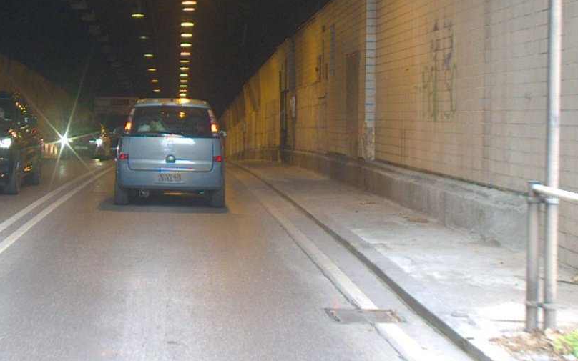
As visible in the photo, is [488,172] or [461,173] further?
[461,173]

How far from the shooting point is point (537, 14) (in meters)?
11.4

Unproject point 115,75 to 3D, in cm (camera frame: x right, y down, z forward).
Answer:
(-1003, -580, 6631)

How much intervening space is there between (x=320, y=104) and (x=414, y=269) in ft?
56.0

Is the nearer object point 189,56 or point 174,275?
point 174,275

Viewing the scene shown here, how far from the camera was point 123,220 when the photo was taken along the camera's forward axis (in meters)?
15.0

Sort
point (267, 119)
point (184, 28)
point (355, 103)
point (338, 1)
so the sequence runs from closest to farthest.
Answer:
1. point (355, 103)
2. point (338, 1)
3. point (267, 119)
4. point (184, 28)

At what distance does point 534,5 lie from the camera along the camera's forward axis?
11530mm

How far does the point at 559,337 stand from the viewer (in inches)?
290

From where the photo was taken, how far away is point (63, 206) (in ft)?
55.7

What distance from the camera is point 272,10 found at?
3369 cm

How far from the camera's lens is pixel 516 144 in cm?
1217

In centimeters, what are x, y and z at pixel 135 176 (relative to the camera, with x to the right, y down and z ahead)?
(-219, -5, 1642)

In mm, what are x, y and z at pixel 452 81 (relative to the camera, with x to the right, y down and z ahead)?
(2068, -1214, 14898)

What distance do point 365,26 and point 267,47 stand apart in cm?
2282

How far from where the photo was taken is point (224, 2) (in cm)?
3600

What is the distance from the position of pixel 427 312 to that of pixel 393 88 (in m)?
10.5

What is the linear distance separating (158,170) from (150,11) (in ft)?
86.5

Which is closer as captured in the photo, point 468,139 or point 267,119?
point 468,139

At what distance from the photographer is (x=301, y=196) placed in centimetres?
1881

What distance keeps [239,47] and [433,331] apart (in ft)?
132

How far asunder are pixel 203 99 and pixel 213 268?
6.93 m

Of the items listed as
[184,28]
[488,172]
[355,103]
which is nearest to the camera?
[488,172]
